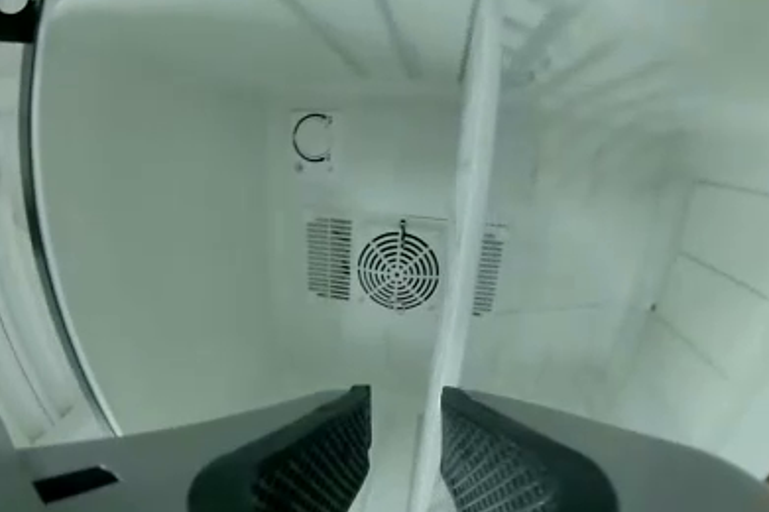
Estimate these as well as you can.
Prompt: Determine whether the round fan grille at pixel [400, 272] is narrower than 20 centimeters.
Response: Yes.

